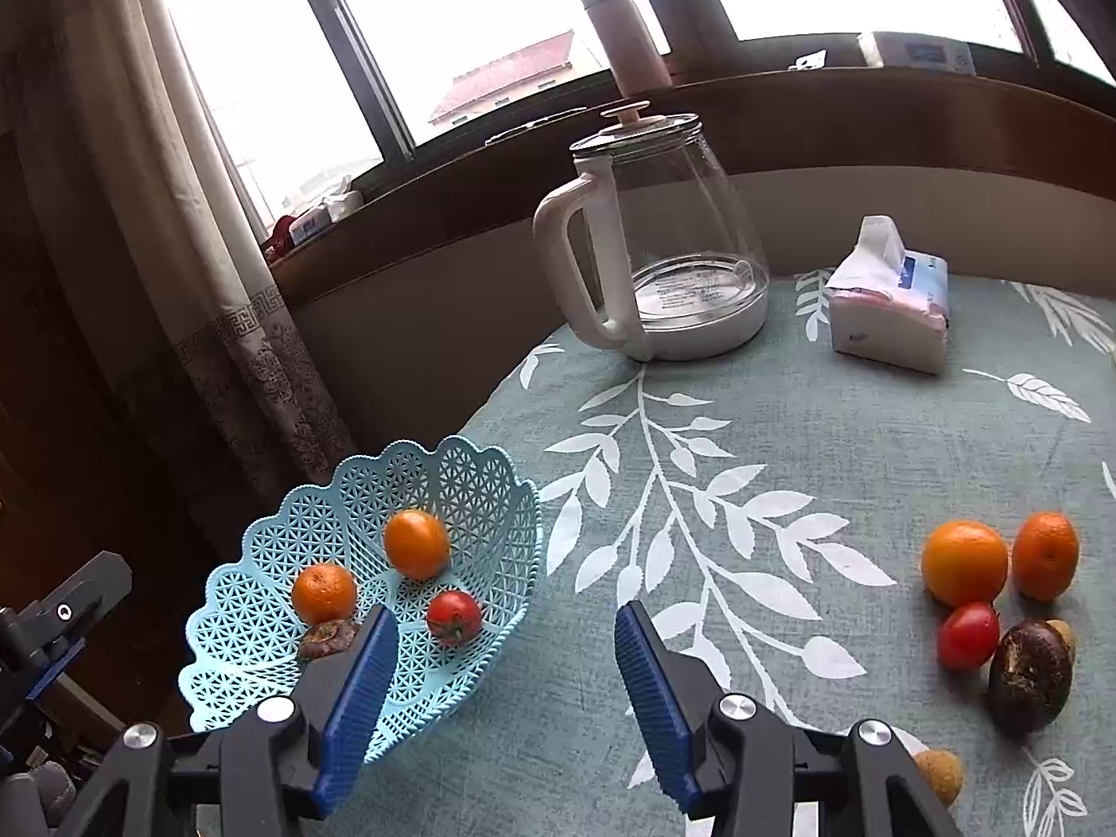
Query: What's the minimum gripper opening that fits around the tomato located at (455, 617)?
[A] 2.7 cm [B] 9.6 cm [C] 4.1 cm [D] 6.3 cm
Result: [A] 2.7 cm
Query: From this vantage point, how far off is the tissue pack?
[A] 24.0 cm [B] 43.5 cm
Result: [A] 24.0 cm
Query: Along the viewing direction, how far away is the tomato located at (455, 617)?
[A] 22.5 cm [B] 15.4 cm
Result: [A] 22.5 cm
